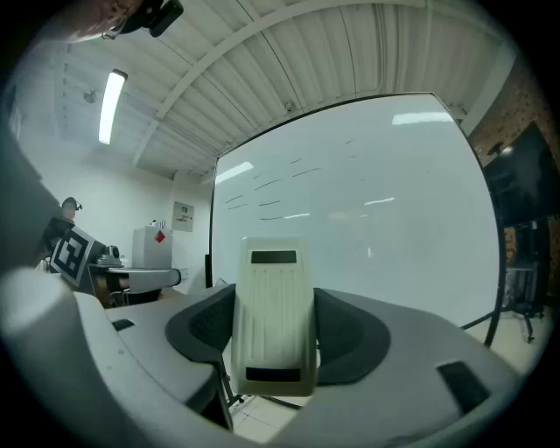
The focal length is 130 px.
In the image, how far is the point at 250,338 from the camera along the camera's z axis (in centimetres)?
6.8

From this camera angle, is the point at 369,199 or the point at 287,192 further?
the point at 287,192

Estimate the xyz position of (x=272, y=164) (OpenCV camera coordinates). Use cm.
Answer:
(-3.0, -21.7, 45.7)

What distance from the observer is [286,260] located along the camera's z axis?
93 mm

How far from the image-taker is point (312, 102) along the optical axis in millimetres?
1167

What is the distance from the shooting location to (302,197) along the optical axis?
0.39 metres

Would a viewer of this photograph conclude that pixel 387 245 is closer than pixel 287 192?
Yes

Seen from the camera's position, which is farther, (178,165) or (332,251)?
(178,165)

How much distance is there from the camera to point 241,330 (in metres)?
0.07

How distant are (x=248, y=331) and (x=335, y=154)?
17.53 inches

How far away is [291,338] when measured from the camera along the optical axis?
0.222ft

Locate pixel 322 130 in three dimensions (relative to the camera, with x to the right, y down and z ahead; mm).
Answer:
(143, -322, 388)

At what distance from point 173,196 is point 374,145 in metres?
2.75

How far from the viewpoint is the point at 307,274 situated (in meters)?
0.09

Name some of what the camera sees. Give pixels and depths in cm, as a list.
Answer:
- cream eraser (274, 316): 7.5 cm

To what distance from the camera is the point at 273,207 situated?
0.43 meters

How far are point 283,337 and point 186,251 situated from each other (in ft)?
8.24

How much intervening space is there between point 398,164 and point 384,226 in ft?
0.59
